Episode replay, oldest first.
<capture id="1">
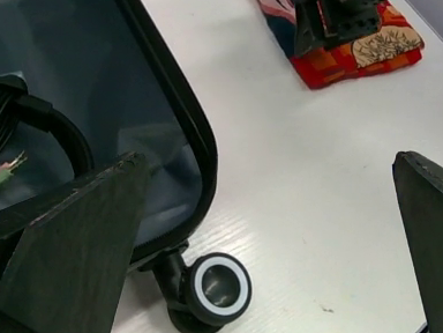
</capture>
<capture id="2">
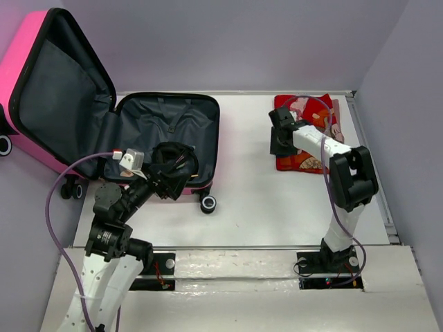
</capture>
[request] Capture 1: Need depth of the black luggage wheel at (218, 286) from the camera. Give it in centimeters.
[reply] The photo places the black luggage wheel at (218, 286) at a depth of 35.9 centimeters.
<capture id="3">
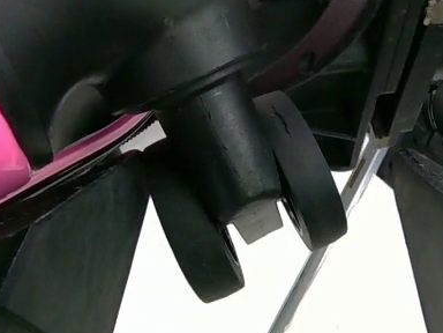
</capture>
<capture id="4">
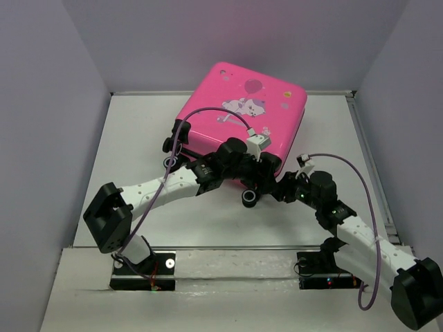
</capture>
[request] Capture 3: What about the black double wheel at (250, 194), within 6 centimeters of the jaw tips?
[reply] yes
